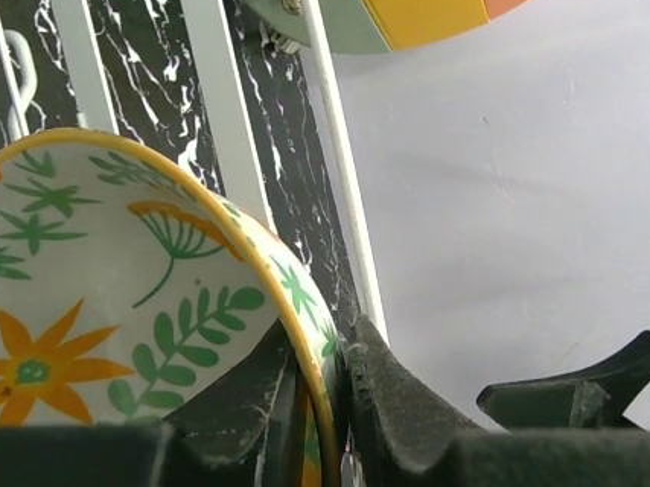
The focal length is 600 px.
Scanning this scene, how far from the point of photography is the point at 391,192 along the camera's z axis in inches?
24.67

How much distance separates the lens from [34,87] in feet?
0.812

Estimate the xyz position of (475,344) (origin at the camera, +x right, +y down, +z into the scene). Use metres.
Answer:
(0.163, 0.109, 0.640)

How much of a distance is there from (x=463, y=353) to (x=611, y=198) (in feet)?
0.722

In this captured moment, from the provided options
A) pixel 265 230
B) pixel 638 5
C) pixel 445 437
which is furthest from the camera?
pixel 638 5

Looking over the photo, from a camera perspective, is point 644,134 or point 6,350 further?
point 644,134

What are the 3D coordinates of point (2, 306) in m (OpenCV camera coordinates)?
(-0.089, 0.017, 0.164)

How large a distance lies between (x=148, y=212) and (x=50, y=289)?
0.131ft

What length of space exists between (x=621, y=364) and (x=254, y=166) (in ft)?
0.838

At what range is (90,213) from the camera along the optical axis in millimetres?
153

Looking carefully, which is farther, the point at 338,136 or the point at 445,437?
the point at 338,136

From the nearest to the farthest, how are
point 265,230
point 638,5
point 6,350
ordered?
1. point 265,230
2. point 6,350
3. point 638,5

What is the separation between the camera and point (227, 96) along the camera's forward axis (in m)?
0.198

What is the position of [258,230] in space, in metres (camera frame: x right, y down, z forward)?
(-0.014, -0.003, 0.123)

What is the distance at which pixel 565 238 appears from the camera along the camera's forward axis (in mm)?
588

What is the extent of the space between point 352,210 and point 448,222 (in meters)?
0.448

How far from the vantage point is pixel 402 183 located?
0.621 metres

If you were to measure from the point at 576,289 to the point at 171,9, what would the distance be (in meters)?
0.458

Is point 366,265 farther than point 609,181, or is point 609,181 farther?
point 609,181

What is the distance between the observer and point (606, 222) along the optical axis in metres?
0.574

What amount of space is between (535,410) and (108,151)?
0.904 feet

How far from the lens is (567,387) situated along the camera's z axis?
0.326m

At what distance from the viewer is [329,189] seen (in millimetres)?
582
